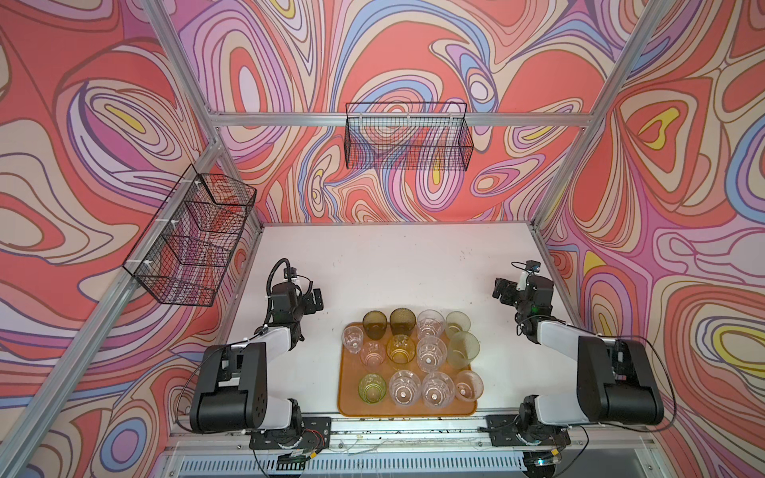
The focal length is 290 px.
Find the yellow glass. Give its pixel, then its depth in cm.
(401, 349), 87.9 cm
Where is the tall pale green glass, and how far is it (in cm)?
(463, 347), 87.6 cm
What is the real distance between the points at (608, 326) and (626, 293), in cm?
13.3
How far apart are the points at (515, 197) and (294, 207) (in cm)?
90.3
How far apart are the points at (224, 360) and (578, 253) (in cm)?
108.9
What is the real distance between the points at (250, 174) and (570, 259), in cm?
120.7
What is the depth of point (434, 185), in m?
1.137
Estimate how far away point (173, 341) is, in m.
0.776
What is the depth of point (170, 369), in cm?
75.9
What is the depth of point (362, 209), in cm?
121.9
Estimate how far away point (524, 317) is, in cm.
72.9
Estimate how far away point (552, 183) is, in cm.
112.0
